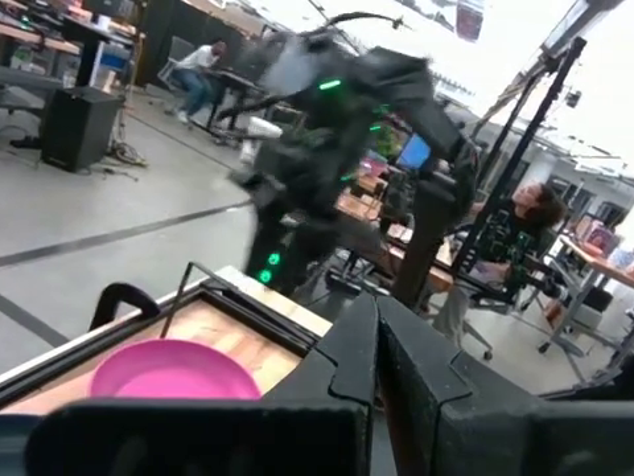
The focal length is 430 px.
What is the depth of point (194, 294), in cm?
83.6
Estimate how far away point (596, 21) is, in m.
2.515
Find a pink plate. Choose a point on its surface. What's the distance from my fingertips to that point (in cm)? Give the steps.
Where the fingertips would meet: pixel (380, 316), depth ≈ 11.0 cm
Pink plate: pixel (160, 368), depth ≈ 55.9 cm
Ahead = object depth - fingertip depth = 55.9 - 11.0 = 44.9 cm
Right of the fingertips ≈ -24.7 cm
Down from the fingertips ≈ 14.7 cm
Total distance = sqrt(ahead^2 + right^2 + down^2) = sqrt(44.9^2 + (-24.7)^2 + 14.7^2) = 53.3 cm
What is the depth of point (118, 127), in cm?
430.1
